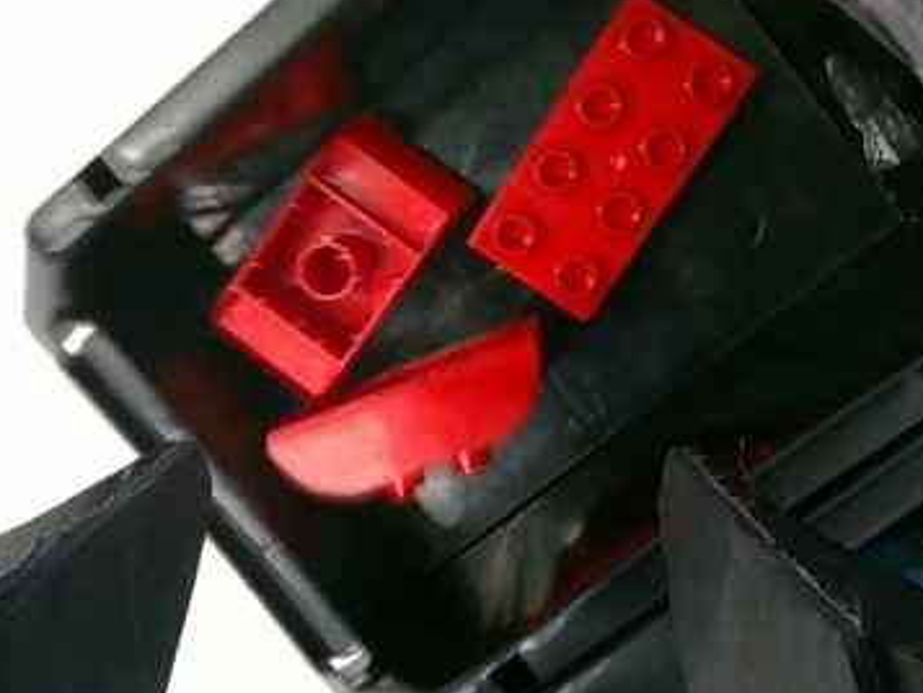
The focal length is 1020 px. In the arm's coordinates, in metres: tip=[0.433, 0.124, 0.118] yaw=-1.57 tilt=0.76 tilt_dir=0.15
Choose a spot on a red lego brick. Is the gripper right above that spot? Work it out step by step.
Red lego brick: at (655, 91)
Going straight down, the gripper lands at: (485, 398)
Offset right in the picture ≈ 0.034 m
Offset up in the picture ≈ 0.063 m
Picture right, in the arm's axes = (cos(yaw), sin(yaw)) = (cos(-1.57), sin(-1.57)) = (0.001, -1.000)
Picture up, in the arm's axes = (-sin(yaw), cos(yaw)) = (1.000, 0.001)
Move = offset right × picture right + offset up × picture up = 0.034 × (0.001, -1.000) + 0.063 × (1.000, 0.001) = (0.063, -0.034) m
New position = tip + move = (0.433, 0.124) + (0.063, -0.034) = (0.496, 0.090) m
Length of the move = √(0.063² + (-0.034)²) = 0.072 m
Lined up (within 0.02 m)? 0.072 ≥ 0.02, so no
